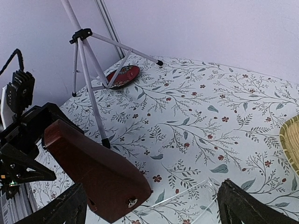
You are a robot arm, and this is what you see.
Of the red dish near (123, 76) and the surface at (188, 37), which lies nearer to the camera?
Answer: The surface at (188, 37)
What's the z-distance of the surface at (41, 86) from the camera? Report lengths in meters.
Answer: 0.600 metres
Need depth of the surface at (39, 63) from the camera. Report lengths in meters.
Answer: 0.560 metres
